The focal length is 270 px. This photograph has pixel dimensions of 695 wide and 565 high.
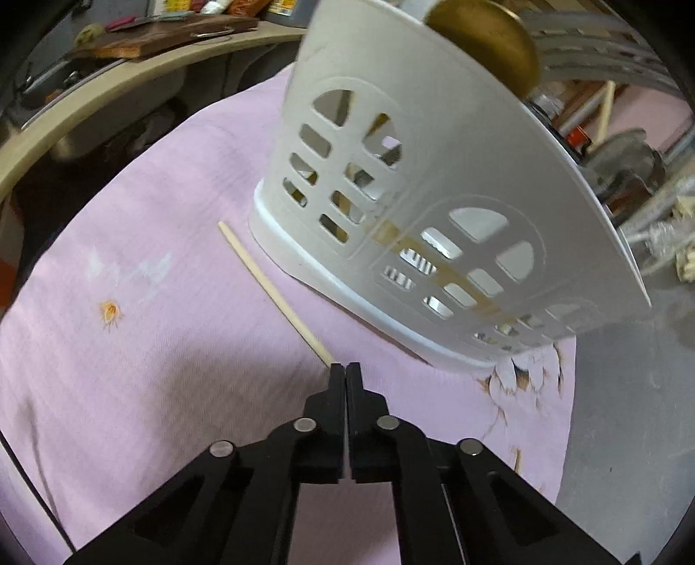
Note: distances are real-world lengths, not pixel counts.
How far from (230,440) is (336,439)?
2.15 inches

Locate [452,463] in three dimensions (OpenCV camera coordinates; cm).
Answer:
(3.1, 4.6, 6.2)

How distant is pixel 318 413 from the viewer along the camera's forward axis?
0.282 ft

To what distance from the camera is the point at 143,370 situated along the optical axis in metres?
0.092

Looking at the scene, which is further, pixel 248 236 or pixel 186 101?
pixel 186 101

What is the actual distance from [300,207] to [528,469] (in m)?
0.248

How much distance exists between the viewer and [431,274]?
0.101 meters

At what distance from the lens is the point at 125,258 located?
0.338 ft

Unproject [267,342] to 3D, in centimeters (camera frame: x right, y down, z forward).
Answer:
(-3.5, 1.8, 12.1)

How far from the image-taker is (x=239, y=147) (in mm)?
151

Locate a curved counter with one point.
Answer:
[109, 87]

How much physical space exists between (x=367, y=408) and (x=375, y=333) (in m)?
0.056

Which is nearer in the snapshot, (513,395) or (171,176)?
(171,176)

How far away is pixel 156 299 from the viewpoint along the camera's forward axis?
10.5 cm

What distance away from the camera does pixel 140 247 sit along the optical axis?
4.26 inches

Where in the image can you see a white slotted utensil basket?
(435, 174)

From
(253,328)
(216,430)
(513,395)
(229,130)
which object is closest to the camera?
(216,430)

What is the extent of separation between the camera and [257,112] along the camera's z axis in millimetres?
168

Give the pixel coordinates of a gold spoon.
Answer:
(481, 39)

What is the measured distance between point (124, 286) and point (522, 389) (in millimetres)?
282
